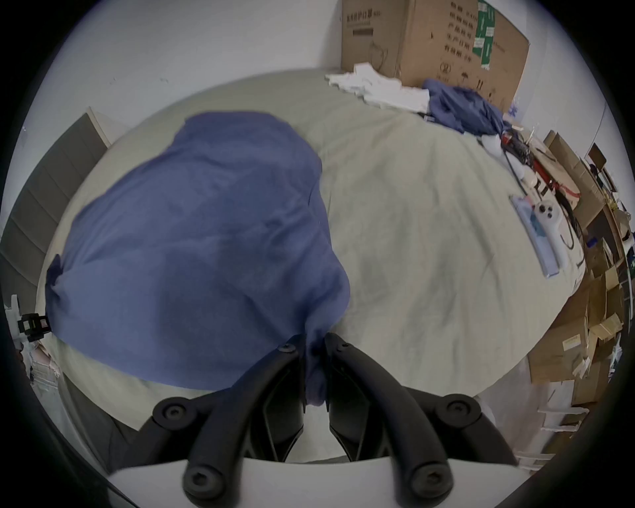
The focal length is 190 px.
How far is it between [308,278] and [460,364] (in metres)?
0.144

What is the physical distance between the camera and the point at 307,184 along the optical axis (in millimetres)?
179

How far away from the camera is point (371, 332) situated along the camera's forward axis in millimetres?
122

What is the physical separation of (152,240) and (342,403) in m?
0.220

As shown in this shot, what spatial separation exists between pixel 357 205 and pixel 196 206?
164mm

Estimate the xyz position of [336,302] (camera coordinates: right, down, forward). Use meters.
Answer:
(0.013, 0.032, 0.125)

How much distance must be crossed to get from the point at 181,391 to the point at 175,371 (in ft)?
0.057

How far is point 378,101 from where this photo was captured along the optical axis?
303 millimetres

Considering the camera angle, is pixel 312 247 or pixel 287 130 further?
pixel 287 130

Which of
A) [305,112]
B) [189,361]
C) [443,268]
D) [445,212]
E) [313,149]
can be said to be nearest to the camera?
[189,361]

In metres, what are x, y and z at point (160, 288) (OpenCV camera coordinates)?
(-0.142, 0.031, 0.129)

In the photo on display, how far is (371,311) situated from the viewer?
12.9 cm

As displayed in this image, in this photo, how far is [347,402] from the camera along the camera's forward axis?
65 millimetres

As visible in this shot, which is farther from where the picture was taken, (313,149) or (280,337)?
(313,149)

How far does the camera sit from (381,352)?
11.5 centimetres

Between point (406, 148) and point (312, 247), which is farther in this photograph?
point (406, 148)

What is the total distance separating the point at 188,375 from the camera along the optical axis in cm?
10.3

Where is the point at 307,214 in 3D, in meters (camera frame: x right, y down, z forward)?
(-0.009, -0.034, 0.159)

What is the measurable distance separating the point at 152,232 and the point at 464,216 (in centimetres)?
34.8

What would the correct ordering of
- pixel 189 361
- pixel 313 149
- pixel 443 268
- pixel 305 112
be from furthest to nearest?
1. pixel 305 112
2. pixel 313 149
3. pixel 443 268
4. pixel 189 361

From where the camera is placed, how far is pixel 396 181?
19.0 centimetres

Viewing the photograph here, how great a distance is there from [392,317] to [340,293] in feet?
0.142

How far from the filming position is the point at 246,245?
0.490ft
